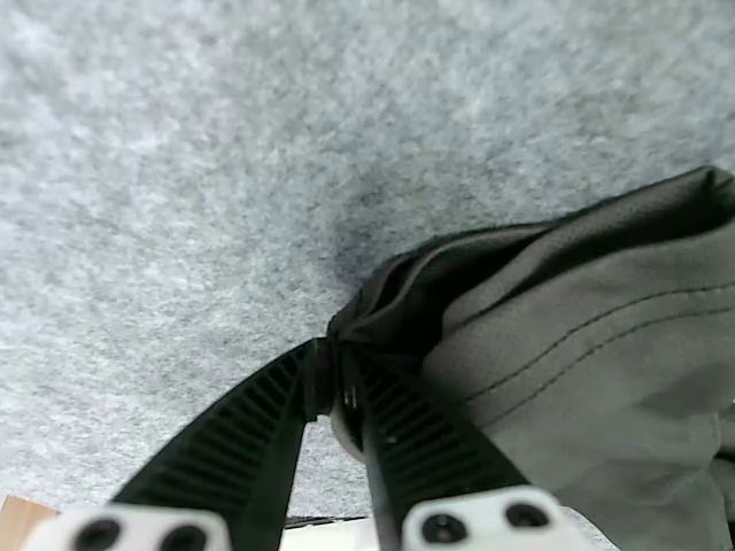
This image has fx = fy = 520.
> How far back from the lens is the point at (148,103)? A rough figure will do.
9 centimetres
> Estimate depth: the point at (730,293). A rough figure will do.
11 centimetres
> Camera-to-point at (461,161) range? A rough figure will do.
10 centimetres
